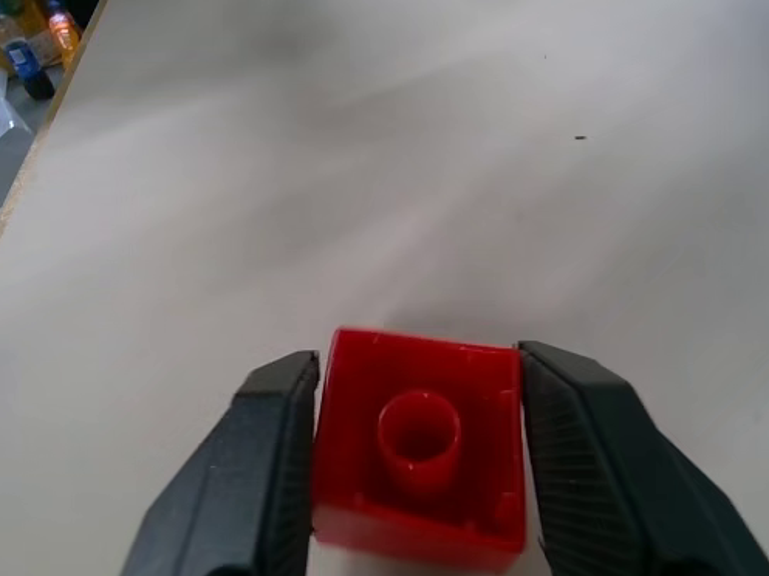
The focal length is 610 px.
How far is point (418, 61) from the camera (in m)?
0.20
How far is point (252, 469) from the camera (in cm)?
6.5
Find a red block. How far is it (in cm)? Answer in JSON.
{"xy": [429, 485], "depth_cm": 8.3}
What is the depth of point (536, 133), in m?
0.17
